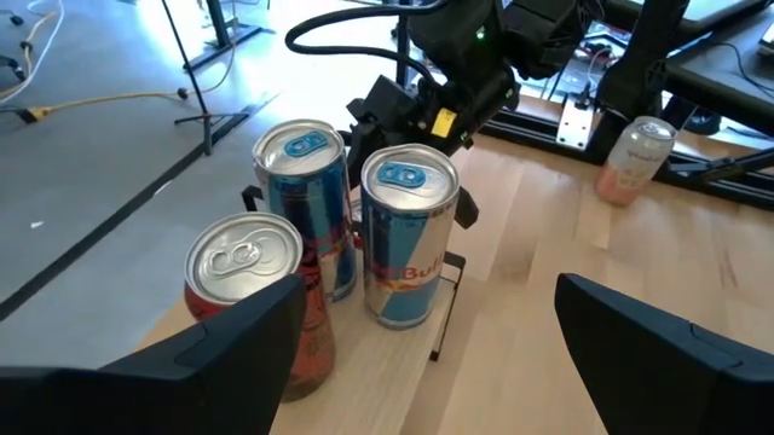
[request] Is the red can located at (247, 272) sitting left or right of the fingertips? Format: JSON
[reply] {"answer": "left"}
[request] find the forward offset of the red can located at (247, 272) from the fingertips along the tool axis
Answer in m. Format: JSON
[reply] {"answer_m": 0.063}
